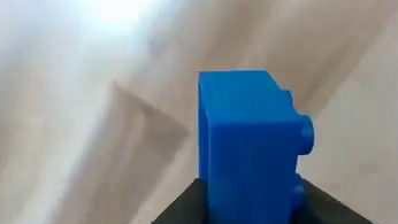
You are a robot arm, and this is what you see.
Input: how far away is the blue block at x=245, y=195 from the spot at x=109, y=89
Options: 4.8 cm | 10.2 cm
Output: 10.2 cm
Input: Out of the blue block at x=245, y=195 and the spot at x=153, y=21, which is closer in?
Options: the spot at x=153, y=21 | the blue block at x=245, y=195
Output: the blue block at x=245, y=195
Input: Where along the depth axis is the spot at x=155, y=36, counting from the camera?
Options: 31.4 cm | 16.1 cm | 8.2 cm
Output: 16.1 cm
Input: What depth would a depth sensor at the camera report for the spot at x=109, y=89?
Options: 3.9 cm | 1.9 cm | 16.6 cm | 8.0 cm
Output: 16.6 cm
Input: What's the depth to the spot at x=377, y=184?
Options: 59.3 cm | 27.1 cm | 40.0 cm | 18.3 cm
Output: 18.3 cm
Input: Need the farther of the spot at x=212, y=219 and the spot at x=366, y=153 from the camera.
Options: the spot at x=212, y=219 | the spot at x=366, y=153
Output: the spot at x=366, y=153
